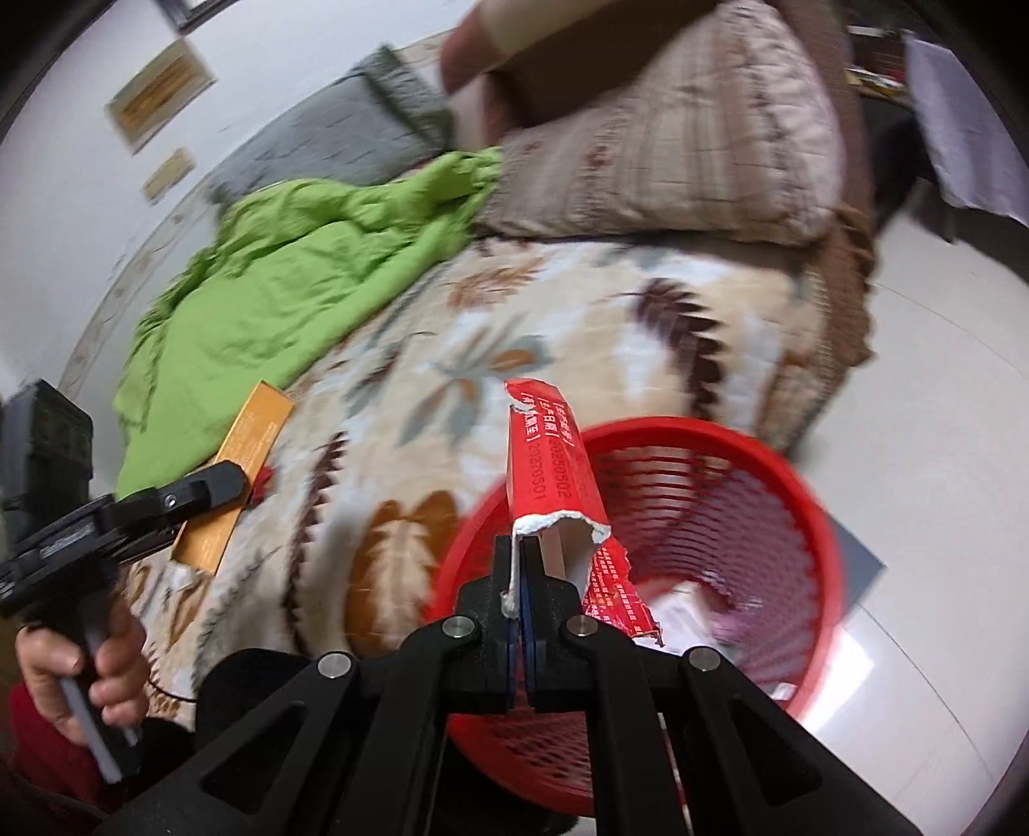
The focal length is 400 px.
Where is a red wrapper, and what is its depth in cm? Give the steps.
Position in the image: (555, 503)
Edge pixels: (512, 535), (600, 500)
Size in the image = sqrt((600 - 512)^2 + (535 - 500)^2) = 95 px
Real size ≈ 2.8 cm
Distance from the camera = focal length * real size / size in the image = 400 * 2.8 / 95 = 11.8 cm
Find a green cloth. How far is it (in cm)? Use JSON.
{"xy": [305, 259], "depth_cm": 70.2}
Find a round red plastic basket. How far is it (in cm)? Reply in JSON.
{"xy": [698, 500], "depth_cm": 22.6}
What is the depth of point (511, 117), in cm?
69.1
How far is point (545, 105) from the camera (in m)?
0.62
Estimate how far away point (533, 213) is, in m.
0.51
